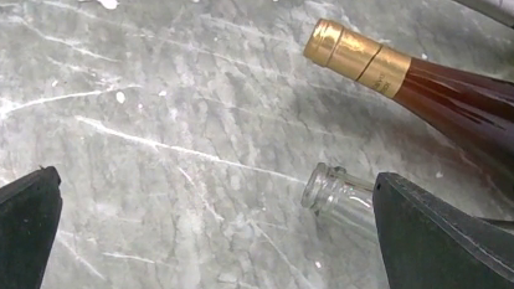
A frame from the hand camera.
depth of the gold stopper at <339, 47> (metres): 0.33
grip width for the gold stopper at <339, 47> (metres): 0.03
